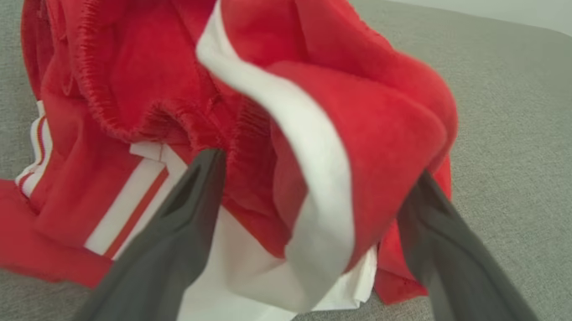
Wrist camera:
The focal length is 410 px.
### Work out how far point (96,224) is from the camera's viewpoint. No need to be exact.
~15 centimeters.

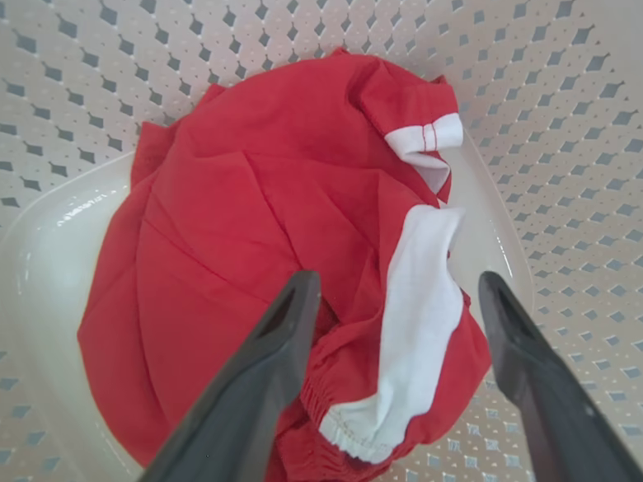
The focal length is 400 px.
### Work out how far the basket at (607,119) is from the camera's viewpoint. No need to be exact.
~16 centimeters.

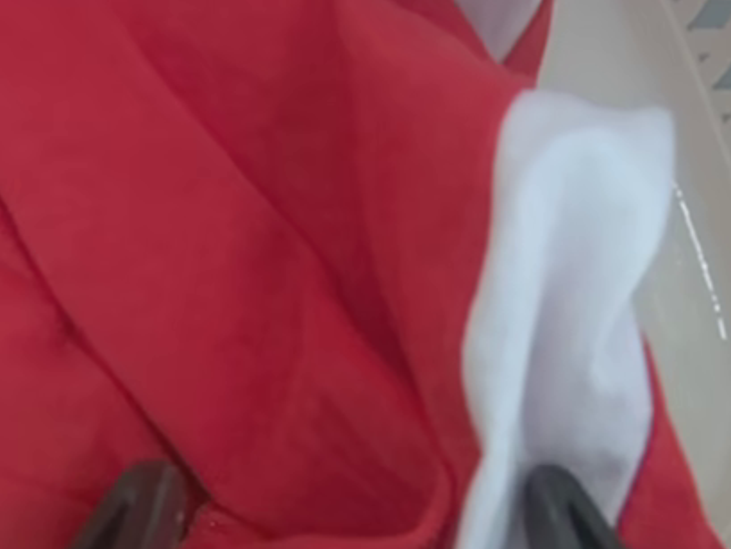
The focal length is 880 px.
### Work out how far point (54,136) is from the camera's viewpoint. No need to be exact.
~13 centimeters.

